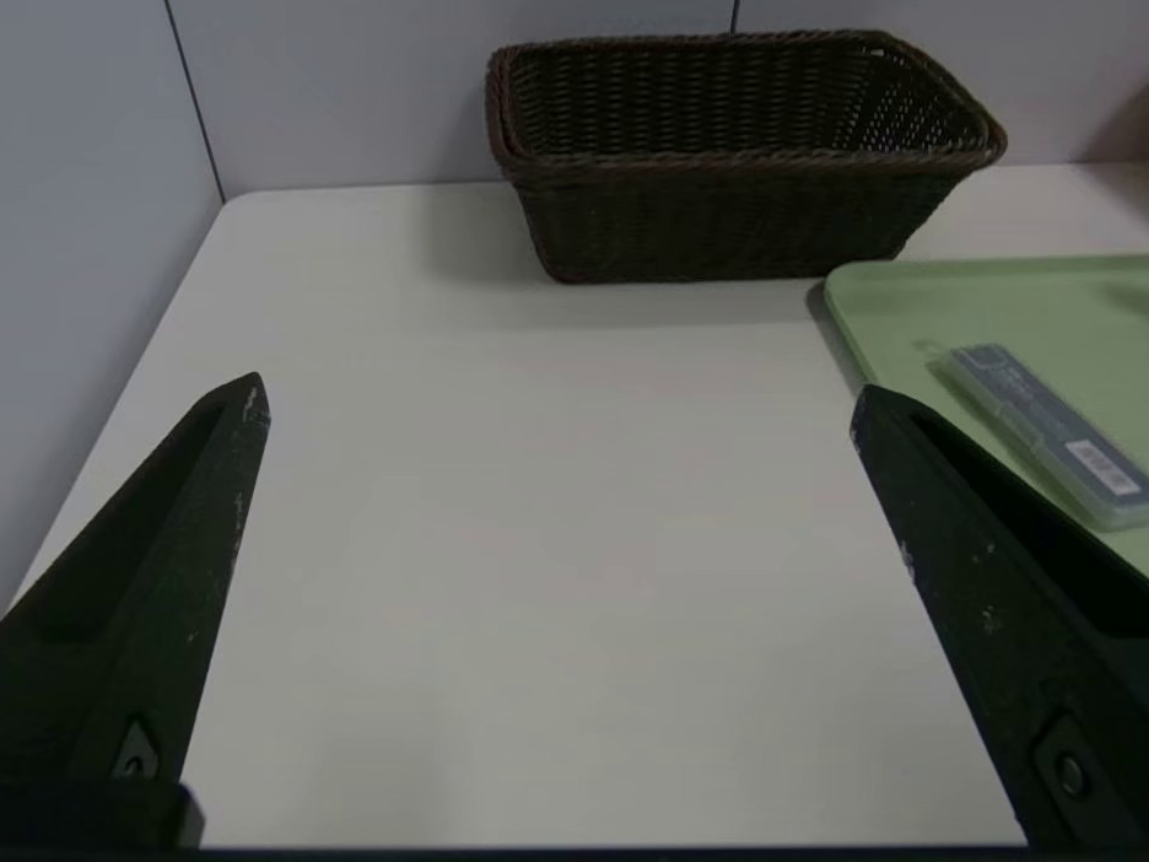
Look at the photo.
Weighing the green tray against the grey case for camera distance, the nearer is the grey case.
At full length, the grey case measures close to 0.124 m.
